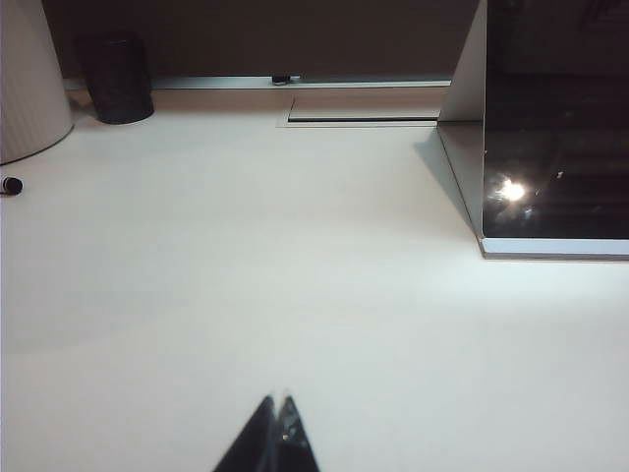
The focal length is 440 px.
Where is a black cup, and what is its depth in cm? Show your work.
Position in the image: (112, 59)
Opposite edges: (87, 83), (146, 71)
Apparent size = √((146 − 87)² + (83 − 71)²) = 60 px
Actual size ≈ 7.1 cm
Depth = focal length × actual size / apparent size = 440 × 7.1 / 60 = 52.1 cm
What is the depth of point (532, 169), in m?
0.34
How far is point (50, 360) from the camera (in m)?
0.27
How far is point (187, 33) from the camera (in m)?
0.62
